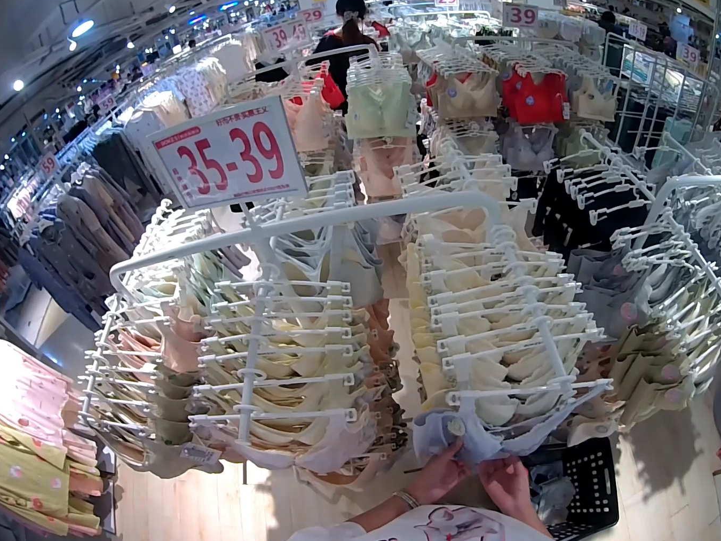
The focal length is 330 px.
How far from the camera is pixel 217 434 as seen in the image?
1.503 feet

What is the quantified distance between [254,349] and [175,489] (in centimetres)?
174.2

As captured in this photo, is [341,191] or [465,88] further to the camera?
[465,88]

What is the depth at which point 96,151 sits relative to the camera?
82.50 inches

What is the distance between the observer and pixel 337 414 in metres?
0.419

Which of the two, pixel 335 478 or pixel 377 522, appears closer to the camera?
pixel 377 522

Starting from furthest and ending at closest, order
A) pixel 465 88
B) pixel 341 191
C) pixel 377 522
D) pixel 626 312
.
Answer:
pixel 465 88, pixel 341 191, pixel 626 312, pixel 377 522

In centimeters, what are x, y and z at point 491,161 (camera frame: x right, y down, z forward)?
(32.0, -27.4, 73.7)

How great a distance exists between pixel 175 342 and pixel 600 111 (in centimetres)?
201.6

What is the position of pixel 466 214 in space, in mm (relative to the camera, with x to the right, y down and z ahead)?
(263, -142, 784)

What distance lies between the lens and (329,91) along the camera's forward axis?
58.59 inches

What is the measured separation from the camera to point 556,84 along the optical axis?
3.935 ft

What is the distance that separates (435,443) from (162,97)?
3421 millimetres

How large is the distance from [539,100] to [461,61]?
417 millimetres

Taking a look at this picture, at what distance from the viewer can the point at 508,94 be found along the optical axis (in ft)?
4.354

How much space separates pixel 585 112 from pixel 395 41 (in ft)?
4.961

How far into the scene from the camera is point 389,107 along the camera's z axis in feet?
4.014

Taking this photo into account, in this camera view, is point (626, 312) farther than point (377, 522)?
Yes

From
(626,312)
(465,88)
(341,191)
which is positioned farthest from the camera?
(465,88)

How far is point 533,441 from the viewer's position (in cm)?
44.2

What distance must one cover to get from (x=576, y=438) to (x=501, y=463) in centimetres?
38.3

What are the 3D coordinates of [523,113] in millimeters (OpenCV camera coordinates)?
(748, -750, 1279)

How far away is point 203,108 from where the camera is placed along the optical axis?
3.273 meters
